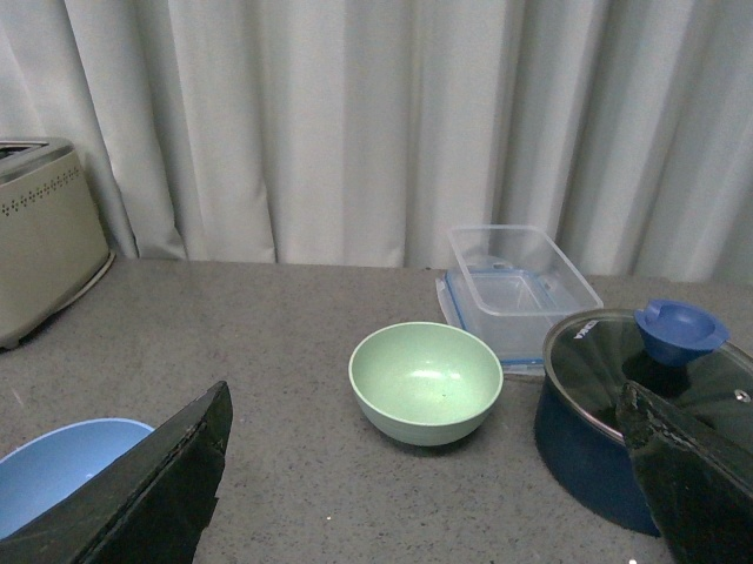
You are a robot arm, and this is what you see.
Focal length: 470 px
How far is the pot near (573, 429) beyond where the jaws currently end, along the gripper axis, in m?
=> 0.168 m
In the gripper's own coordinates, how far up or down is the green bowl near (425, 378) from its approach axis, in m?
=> down by 0.248 m
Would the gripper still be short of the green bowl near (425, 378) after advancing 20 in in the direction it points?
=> no
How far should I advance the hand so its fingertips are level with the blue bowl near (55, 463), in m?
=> 0.168 m
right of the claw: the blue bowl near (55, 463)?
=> no
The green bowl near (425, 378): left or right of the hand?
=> right
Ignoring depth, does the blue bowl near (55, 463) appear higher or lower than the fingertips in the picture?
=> lower
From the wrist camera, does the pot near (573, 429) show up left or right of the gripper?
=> right
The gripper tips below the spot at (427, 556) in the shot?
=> no
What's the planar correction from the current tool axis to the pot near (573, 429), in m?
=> right by 0.135 m and down by 0.191 m
